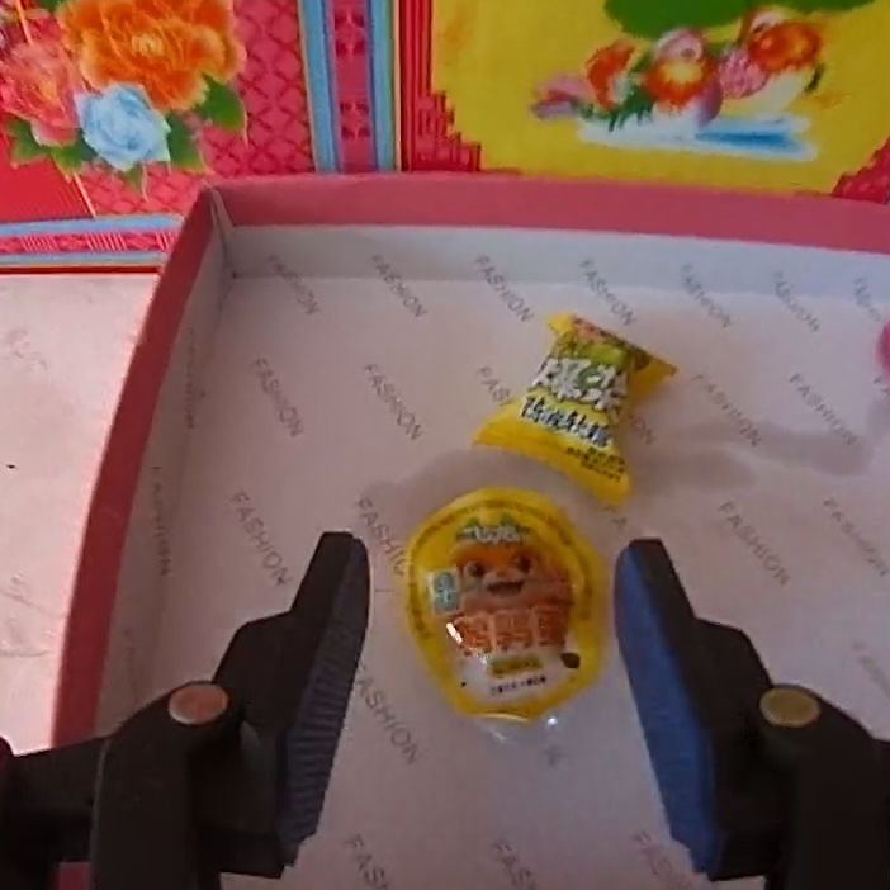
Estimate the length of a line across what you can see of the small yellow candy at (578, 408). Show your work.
Physical size ~ 3.2 cm
Opposite edges: (551, 467), (613, 333)
Size in the image = sqrt((613 - 551)**2 + (467 - 333)**2) = 148 px
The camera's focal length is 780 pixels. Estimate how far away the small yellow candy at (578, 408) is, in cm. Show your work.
Distance from the camera = focal length * physical size / size in the image = 780 * 3.2 / 148 = 16.9 cm
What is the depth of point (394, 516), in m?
0.160
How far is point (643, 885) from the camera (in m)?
0.119
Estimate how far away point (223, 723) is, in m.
0.072
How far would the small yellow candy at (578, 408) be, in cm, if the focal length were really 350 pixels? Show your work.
Distance from the camera = focal length * physical size / size in the image = 350 * 3.2 / 148 = 7.6 cm
